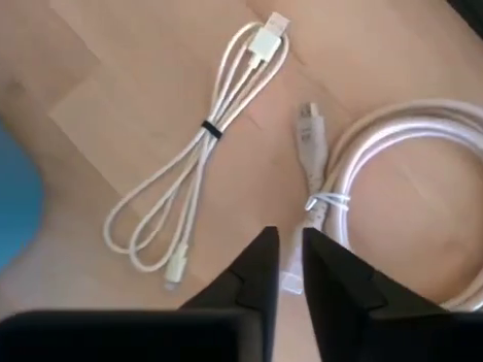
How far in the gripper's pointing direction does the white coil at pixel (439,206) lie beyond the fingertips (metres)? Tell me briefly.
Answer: The white coil at pixel (439,206) is 0.101m ahead.
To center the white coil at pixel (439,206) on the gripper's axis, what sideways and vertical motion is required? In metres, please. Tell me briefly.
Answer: Move the gripper 0.104m right and 0.033m down.
